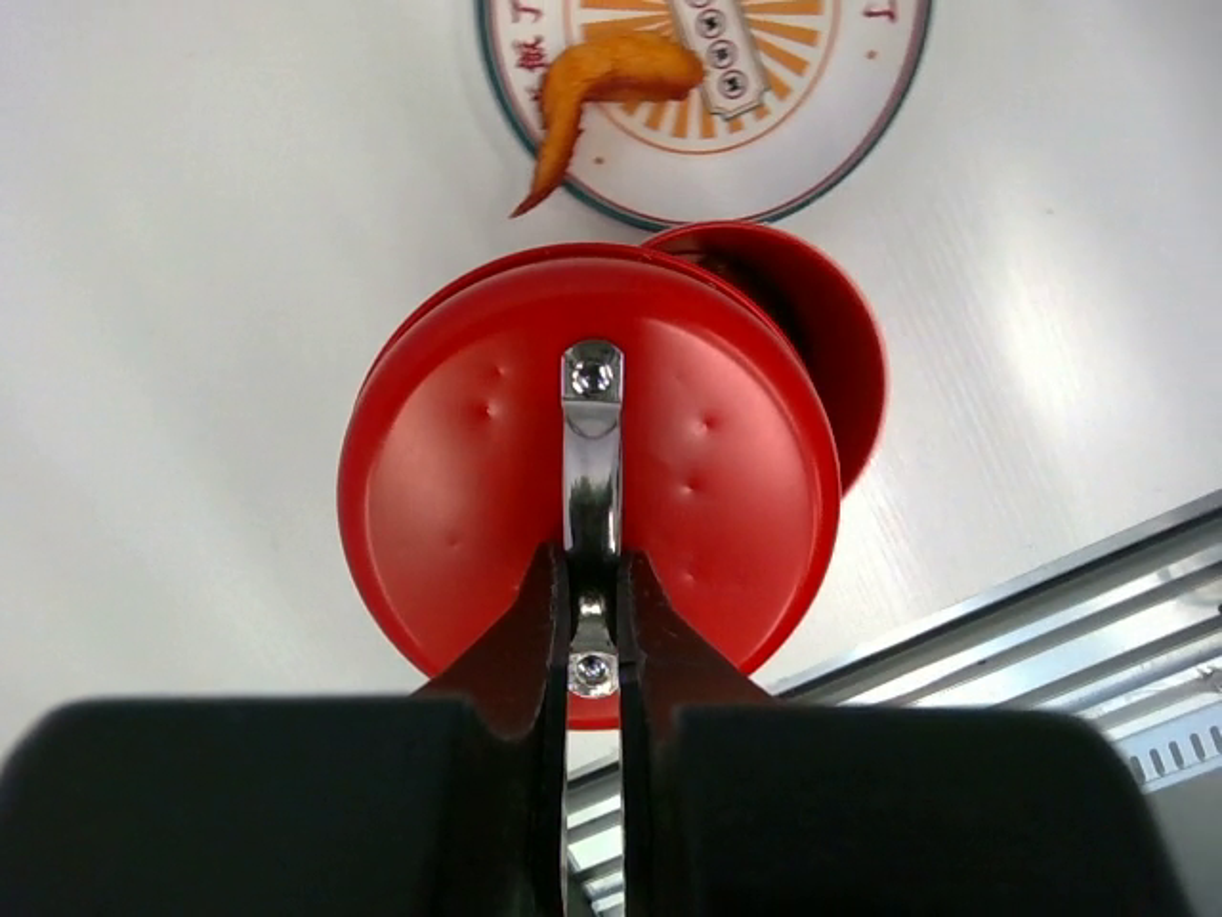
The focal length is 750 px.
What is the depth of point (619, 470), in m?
0.13
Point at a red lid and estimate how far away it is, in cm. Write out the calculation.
Location: (451, 447)
Edges: (340, 460), (835, 457)
Span in the image = √((835 - 340)² + (460 - 457)²) = 495 px
Physical span ≈ 9.8 cm
Distance from the camera = focal length · physical span / span in the image = 750 · 9.8 / 495 = 14.8 cm
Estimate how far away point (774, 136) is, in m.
0.35
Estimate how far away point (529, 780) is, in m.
0.05
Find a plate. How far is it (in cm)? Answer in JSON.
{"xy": [808, 77], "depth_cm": 34.4}
